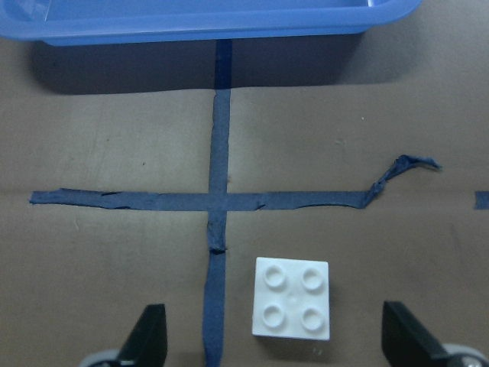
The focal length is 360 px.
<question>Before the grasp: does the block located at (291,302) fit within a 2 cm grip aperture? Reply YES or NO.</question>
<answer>NO</answer>
